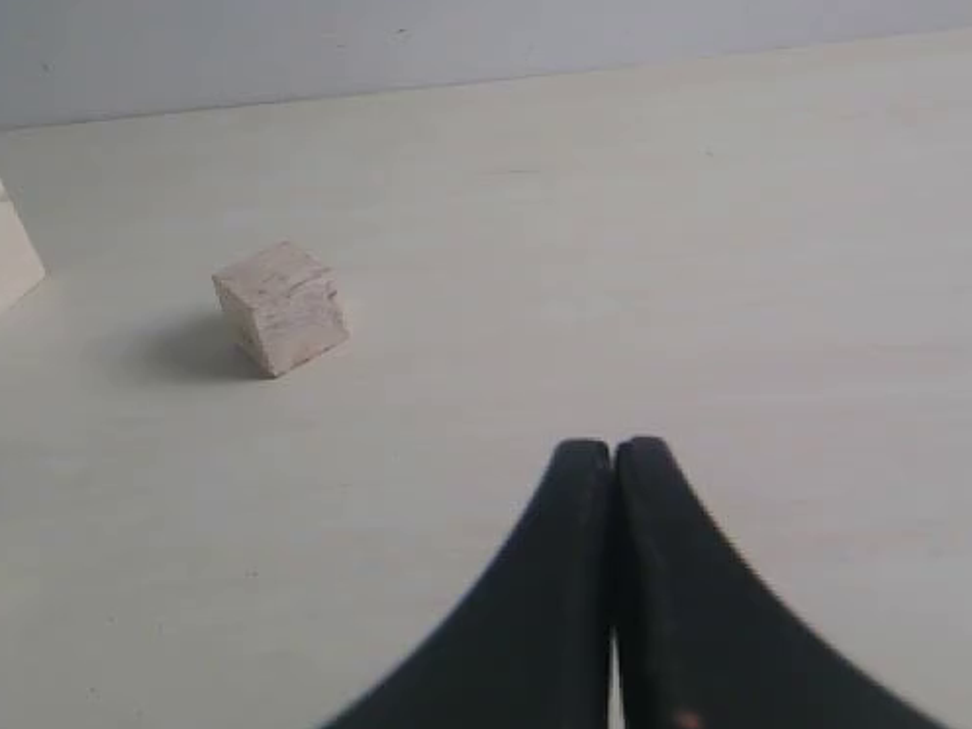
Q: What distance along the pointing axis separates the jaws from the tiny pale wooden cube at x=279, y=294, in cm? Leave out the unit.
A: 28.8
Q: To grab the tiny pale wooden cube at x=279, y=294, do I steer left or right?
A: left
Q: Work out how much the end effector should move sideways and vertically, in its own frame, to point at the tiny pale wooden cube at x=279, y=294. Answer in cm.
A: left by 13.8, down by 9.5
